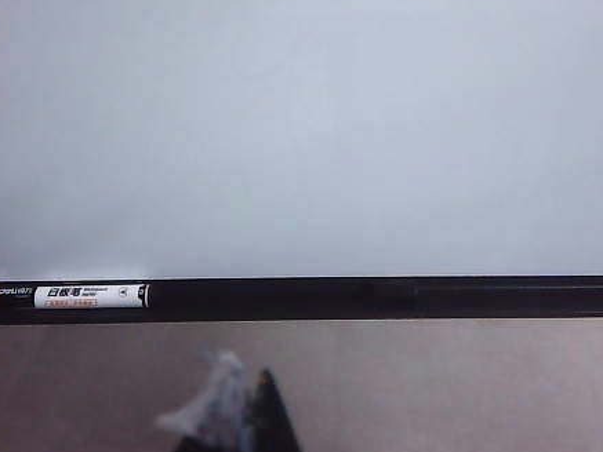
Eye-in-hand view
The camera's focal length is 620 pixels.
**How much reach is still needed along the approach axis to get level with the whiteboard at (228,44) (cm)? Answer in a sentence.**
The along-axis distance from the fingertips to the whiteboard works out to 29.5 cm.

**Should the TCP slide left or right to align with the whiteboard? Answer in a sentence.**
The lateral correction needed for the whiteboard is to the left.

**What's the lateral misalignment of the marker pen relative to the jaws (cm)? Answer in a sentence.**
Relative to the jaws, the side-to-side position of the marker pen is 16.5 cm left.

**How far ahead of the fingertips, in the direction they point, is the marker pen (cm)? Answer in a sentence.**
The remaining forward travel before the fingers are even with the marker pen is 25.0 cm.

